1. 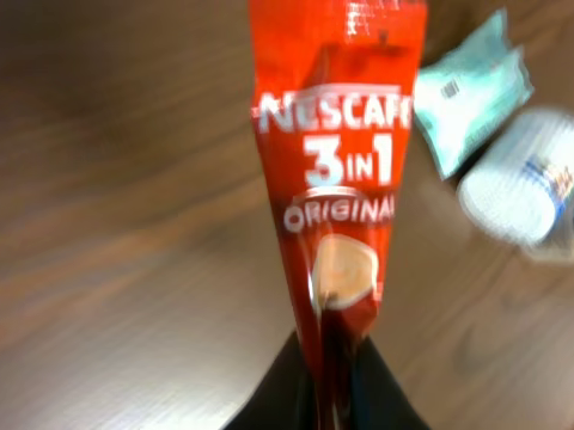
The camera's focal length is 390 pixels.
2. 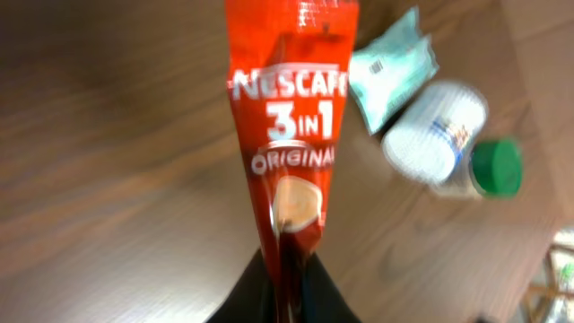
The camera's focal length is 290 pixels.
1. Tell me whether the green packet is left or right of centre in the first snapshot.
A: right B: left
A: right
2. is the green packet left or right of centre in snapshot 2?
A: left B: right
B: right
